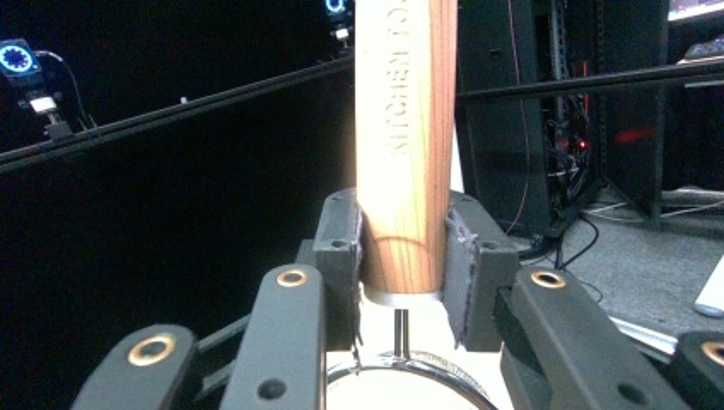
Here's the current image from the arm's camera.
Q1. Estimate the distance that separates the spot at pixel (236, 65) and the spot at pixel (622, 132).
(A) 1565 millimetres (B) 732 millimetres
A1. A

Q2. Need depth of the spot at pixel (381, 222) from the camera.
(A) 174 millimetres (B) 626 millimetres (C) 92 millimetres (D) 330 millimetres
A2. C

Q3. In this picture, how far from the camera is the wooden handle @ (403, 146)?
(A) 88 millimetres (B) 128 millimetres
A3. A

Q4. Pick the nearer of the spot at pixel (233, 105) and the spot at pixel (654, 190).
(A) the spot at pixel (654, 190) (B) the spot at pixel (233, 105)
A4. B

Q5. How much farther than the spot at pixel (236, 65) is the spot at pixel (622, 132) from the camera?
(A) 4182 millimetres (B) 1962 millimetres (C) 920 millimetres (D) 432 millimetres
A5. D

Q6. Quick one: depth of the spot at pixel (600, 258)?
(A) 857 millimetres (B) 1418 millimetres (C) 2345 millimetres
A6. B

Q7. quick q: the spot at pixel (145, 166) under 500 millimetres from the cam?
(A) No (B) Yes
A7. A

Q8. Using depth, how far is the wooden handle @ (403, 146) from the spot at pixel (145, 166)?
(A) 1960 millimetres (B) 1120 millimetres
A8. B

